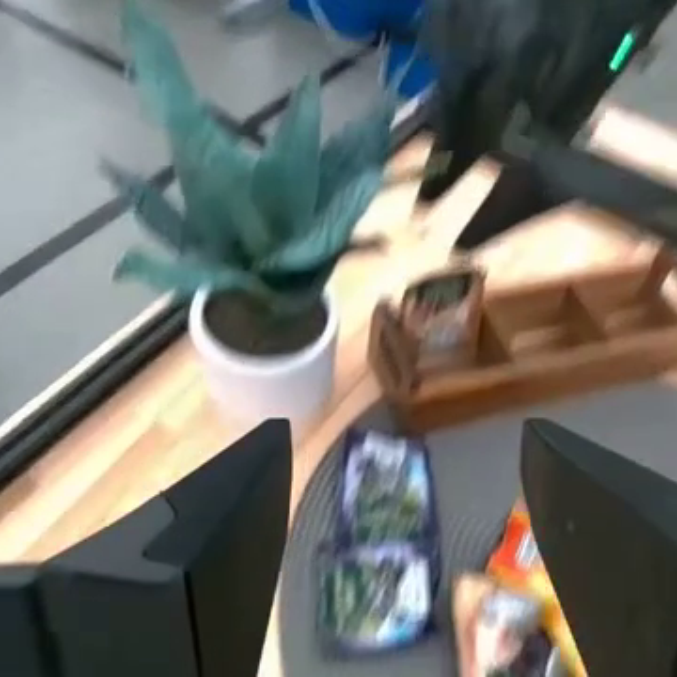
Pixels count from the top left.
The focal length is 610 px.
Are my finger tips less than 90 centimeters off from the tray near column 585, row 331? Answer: Yes
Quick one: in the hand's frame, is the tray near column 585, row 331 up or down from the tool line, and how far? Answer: Down: 9.4 centimeters
